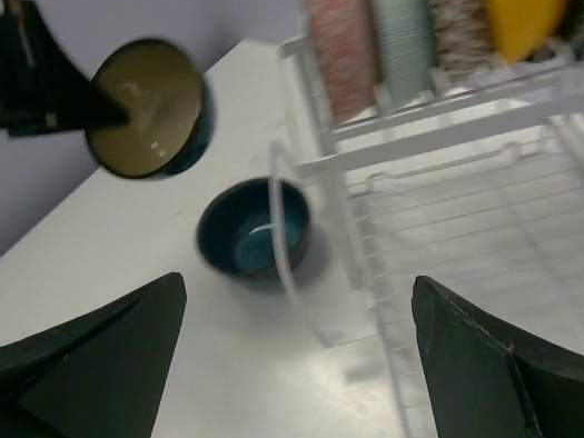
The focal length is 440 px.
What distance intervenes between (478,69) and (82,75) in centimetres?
31.2

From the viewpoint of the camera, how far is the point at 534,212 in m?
0.490

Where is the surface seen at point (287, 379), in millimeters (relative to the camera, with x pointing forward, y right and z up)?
(453, -4, -168)

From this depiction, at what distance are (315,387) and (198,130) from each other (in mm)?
275

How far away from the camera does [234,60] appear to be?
2.848 feet

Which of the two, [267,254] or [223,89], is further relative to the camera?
[223,89]

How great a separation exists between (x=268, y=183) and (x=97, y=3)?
0.459m

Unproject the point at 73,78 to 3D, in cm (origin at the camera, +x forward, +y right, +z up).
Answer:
(36.8, -17.9, 11.5)

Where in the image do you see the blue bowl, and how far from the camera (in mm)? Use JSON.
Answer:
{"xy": [255, 229], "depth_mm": 575}

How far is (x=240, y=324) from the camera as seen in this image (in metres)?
0.507

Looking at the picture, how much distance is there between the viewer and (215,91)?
818 mm

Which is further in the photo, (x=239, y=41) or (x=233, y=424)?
(x=239, y=41)

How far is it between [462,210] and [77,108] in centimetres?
41.9

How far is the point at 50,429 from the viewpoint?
76mm

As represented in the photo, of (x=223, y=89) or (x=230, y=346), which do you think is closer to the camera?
(x=230, y=346)

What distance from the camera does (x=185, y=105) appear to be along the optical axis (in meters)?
0.374

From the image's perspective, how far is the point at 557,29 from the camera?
0.852 ft

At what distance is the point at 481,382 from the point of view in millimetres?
85
